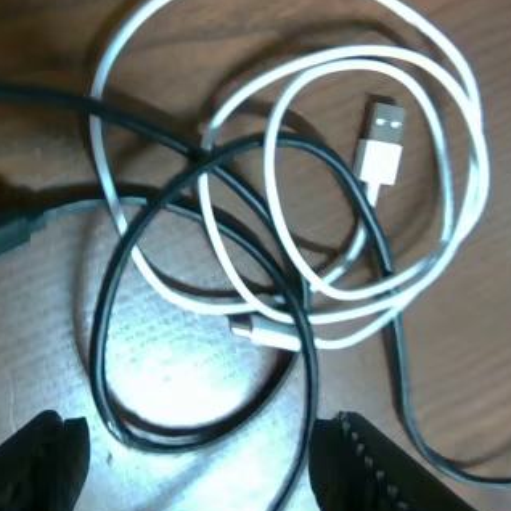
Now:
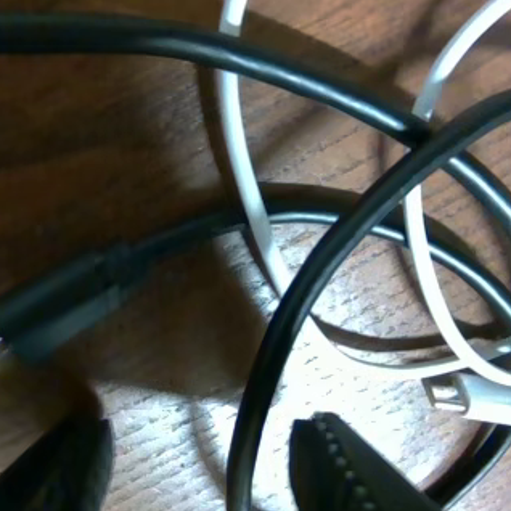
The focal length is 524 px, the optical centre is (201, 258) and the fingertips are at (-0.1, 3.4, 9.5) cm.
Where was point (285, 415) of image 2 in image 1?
[137, 337]
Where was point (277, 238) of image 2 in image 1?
[125, 212]
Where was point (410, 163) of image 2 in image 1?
[188, 171]
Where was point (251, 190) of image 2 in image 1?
[108, 181]
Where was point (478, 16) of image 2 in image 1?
[234, 96]
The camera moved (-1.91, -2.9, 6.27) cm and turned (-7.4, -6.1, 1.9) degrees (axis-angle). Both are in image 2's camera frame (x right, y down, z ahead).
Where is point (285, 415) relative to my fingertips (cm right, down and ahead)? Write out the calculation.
Match in image 1: (137, 337)
Lens distortion: small
Corrected for the turn = (137, 337) rotated by (7.4, 6.1, -1.9) degrees = (195, 269)
Disparity in y = 269 − 415 = -146 px
Pixels from centre = 269 − 258 = 11 px
Depth = (focal length × move down − pixels from centre × move ahead) / disparity = (524 × (-2.9) − 11 × 6.27) / (-146) = (-1519.6 − 68.97) / (-146) = -1588.57 / (-146) = 10.9 cm
Right of the camera = (x − centre x) × depth / focal length = (285 − 201) × 10.9 / 524 = 1.7 cm
Down from the camera = (y − centre y) × depth / focal length = (415 − 258) × 10.9 / 524 = 3.3 cm
From the fingertips = (right, down, depth) − fingertips = (1.7, 3.3, 10.9) − (-0.1, 3.4, 9.5) = (1.8, -0.1, 1.4) cm
If I closed now, would that point be between the fingertips? maybe
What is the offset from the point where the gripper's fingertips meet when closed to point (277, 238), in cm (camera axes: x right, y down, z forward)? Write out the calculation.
Match in image 1: (125, 212)
Lens distortion: small
Corrected for the turn = (125, 212) rotated by (7.4, 6.1, -1.9) degrees = (178, 145)
Disparity in x = 178 − 277 = -99 px
Pixels from centre = 178 − 201 = -23 px
Depth = (focal length × move right − pixels from centre × move ahead) / disparity = (524 × (-1.91) − (-23) × 6.27) / (-99) = (-1000.84 − (-144.21)) / (-99) = -856.63 / (-99) = 8.7 cm
Right of the camera = (x − centre x) × depth / focal length = (277 − 201) × 8.7 / 524 = 1.3 cm
Down from the camera = (y − centre y) × depth / focal length = (238 − 258) × 8.7 / 524 = -0.3 cm
From the fingertips = (right, down, depth) − fingertips = (1.3, -0.3, 8.7) − (-0.1, 3.4, 9.5) = (1.4, -3.7, -0.8) cm
If I closed now, would that point be between the fingertips? no
